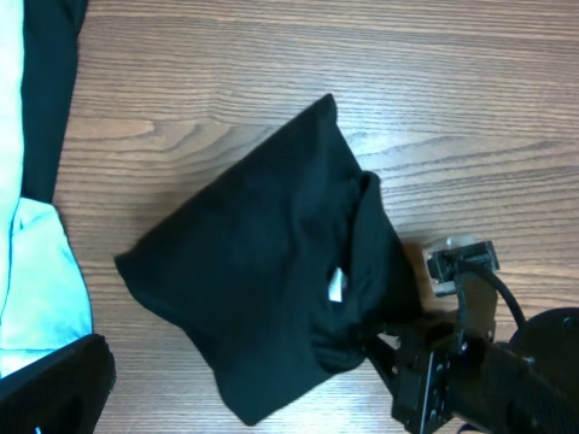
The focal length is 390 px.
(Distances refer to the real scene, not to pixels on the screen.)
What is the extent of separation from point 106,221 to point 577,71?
45.5 centimetres

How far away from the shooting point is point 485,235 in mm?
365

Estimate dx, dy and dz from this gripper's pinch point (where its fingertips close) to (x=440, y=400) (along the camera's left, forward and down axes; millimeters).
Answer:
(-99, 160, 88)

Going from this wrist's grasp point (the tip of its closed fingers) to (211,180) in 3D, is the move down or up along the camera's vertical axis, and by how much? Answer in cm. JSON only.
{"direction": "up", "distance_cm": 6.6}

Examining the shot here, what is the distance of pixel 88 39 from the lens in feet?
1.087

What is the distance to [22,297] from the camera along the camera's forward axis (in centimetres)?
32.6

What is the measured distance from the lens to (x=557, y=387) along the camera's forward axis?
0.226 ft

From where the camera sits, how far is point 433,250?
0.932ft

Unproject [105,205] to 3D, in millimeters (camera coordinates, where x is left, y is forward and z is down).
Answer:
(158, 339, -10)

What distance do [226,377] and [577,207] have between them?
363 millimetres

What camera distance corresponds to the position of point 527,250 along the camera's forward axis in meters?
0.369

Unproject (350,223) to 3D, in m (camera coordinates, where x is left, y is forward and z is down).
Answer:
(-0.051, 0.328, 0.006)

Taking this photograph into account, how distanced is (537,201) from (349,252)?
0.197 meters

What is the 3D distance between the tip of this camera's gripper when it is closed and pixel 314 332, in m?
0.250

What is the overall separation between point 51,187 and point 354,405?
0.332 m

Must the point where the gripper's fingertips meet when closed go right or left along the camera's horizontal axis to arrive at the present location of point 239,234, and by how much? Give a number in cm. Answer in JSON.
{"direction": "left", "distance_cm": 4.1}

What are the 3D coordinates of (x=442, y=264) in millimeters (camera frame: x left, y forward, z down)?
(-107, 271, 33)

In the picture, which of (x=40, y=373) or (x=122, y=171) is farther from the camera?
(x=122, y=171)

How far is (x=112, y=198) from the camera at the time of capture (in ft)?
1.114

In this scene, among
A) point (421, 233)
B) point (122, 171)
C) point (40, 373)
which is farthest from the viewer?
point (421, 233)

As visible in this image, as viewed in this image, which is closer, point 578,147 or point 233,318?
point 233,318

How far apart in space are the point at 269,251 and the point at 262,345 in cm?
7.8

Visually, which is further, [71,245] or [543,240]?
[543,240]

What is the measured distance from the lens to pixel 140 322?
1.138 feet

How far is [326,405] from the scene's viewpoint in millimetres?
363

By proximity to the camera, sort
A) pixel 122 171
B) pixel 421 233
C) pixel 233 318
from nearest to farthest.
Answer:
pixel 233 318
pixel 122 171
pixel 421 233

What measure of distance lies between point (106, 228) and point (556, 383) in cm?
34.1
